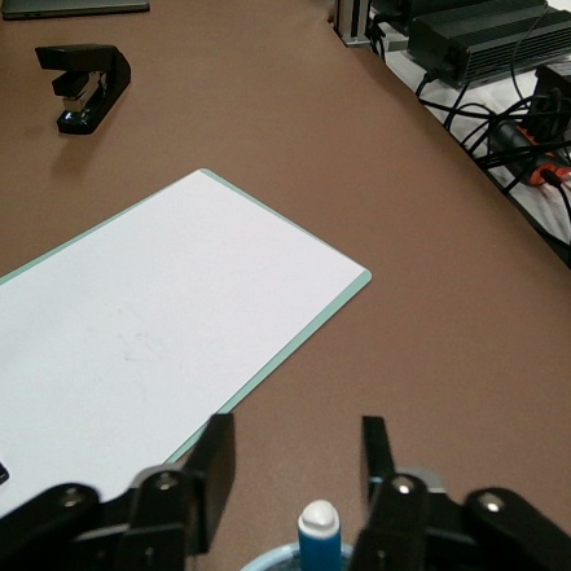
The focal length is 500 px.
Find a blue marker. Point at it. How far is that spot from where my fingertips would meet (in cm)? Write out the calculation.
Where the fingertips would meet: at (300, 445), depth ≈ 16.4 cm
Blue marker: at (319, 536), depth ≈ 18.2 cm
Ahead = object depth - fingertip depth = 18.2 - 16.4 = 1.8 cm
Right of the fingertips ≈ 0.6 cm
Down from the fingertips ≈ 4.1 cm
Distance = sqrt(ahead^2 + right^2 + down^2) = sqrt(1.8^2 + 0.6^2 + 4.1^2) = 4.5 cm
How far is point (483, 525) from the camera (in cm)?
10.1
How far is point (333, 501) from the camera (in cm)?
29.9
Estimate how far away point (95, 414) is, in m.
0.33
